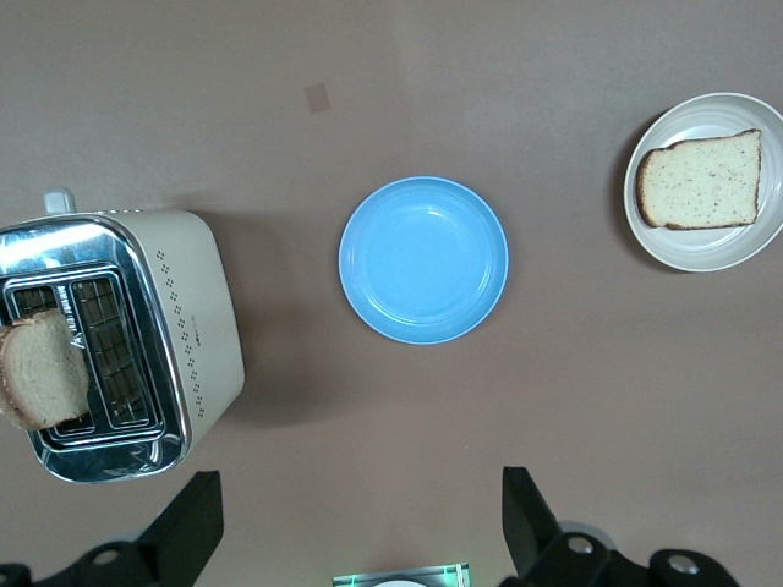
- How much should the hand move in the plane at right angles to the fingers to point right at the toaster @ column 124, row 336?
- Left by 0.242 meters, up by 0.003 meters
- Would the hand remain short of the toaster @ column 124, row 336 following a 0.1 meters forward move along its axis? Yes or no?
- Yes
